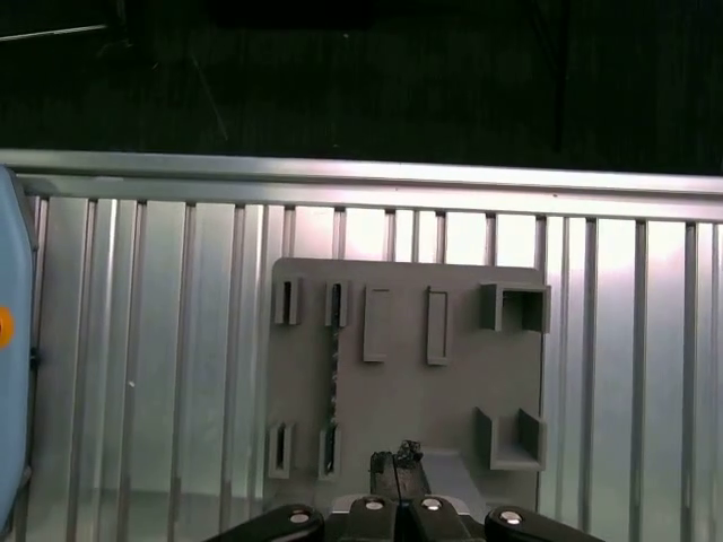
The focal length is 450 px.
the grey tray near <451, 384> depth value (inches): 13.4
depth of the point at <391, 37> (inches): 45.1
range to the point at <609, 367> (inches): 13.6
the metal table near <148, 339> distance from lens (inches): 13.7
